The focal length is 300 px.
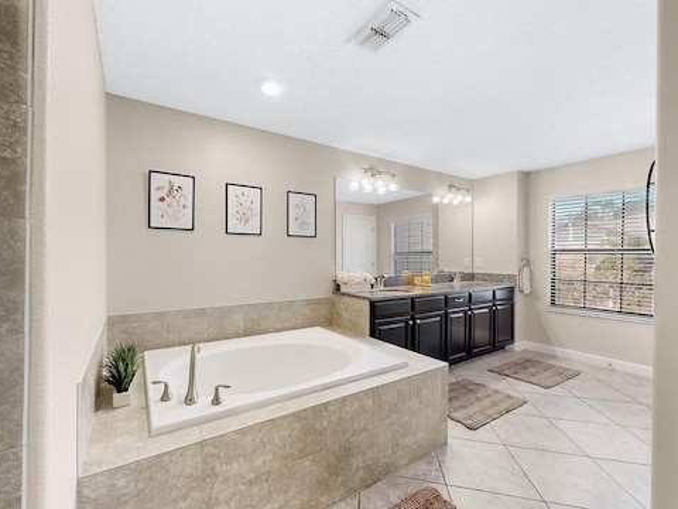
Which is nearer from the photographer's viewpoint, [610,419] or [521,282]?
[610,419]

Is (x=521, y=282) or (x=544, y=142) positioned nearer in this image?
(x=544, y=142)

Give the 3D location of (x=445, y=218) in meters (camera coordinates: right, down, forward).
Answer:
(1.35, -0.48, 4.35)

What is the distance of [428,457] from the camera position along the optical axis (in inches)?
81.0

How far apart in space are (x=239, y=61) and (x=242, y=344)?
1951mm

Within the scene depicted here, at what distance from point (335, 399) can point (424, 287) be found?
239 centimetres

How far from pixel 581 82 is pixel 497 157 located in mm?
1615

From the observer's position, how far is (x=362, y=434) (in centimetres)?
173

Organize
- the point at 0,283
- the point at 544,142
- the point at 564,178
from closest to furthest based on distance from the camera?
the point at 0,283 < the point at 544,142 < the point at 564,178

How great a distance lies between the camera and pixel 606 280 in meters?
4.08

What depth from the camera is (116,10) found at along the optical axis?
1.29 m

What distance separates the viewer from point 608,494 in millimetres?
1921

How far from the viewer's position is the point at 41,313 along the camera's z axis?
0.58 metres

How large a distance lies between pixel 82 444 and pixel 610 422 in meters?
3.55

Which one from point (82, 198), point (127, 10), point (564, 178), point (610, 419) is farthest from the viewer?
point (564, 178)

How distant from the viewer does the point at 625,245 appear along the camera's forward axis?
12.9 ft

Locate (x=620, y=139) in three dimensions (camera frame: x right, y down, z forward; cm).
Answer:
(266, -112, 343)

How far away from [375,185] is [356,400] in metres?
2.38

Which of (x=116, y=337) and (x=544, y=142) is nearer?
(x=116, y=337)

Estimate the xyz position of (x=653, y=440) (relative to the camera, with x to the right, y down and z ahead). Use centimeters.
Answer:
(69, 42, 80)

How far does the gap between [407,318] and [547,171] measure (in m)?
2.97

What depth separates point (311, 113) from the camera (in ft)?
8.00

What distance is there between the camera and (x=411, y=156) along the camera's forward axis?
11.9 ft
